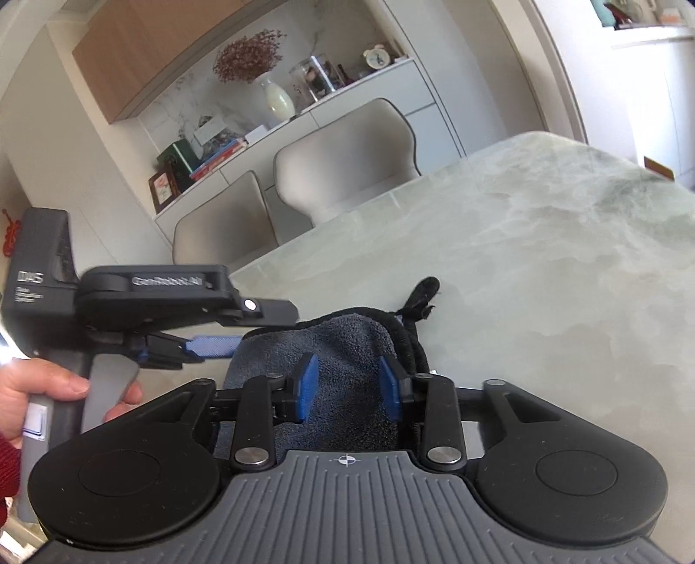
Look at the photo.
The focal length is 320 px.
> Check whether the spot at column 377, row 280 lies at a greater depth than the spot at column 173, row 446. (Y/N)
Y
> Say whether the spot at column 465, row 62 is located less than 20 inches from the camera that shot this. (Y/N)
N
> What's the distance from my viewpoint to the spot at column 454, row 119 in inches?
Maybe 40 inches.
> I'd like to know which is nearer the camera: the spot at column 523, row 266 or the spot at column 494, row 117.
The closer one is the spot at column 523, row 266.
